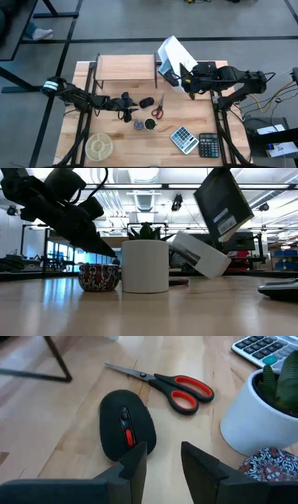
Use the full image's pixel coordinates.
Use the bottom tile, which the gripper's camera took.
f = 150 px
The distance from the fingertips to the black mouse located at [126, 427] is 6 cm.
